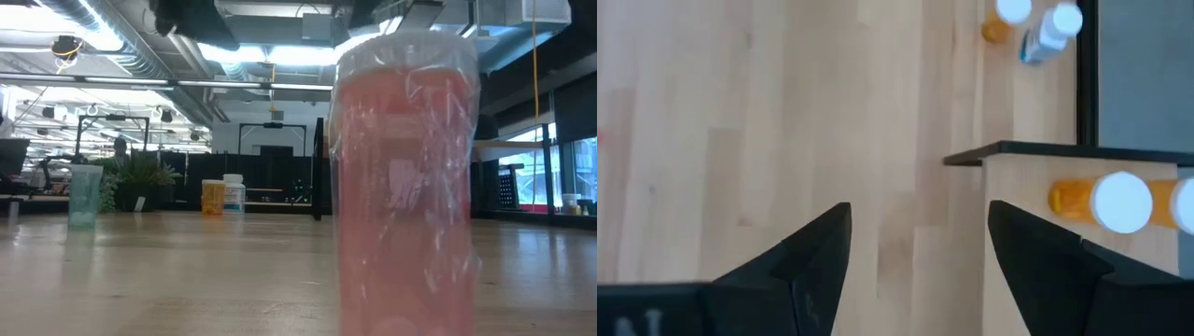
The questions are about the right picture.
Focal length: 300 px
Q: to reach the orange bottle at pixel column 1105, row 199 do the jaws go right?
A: Yes
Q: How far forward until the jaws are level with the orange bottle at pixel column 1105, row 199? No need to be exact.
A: 10 cm forward.
